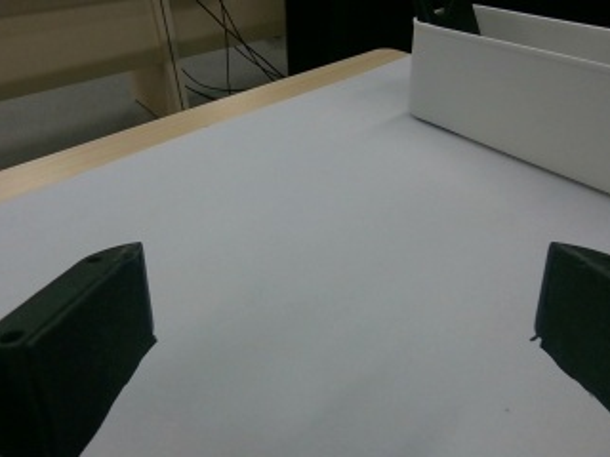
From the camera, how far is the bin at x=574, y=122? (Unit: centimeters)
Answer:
The camera is 31.3cm from the bin at x=574, y=122.
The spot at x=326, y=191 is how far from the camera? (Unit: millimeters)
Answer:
Somewhere near 335mm.
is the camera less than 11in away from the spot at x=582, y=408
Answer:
Yes
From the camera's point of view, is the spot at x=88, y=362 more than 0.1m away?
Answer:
No
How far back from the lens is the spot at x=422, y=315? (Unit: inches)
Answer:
Its depth is about 9.4in.
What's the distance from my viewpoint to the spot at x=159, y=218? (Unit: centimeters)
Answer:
About 31.0cm.
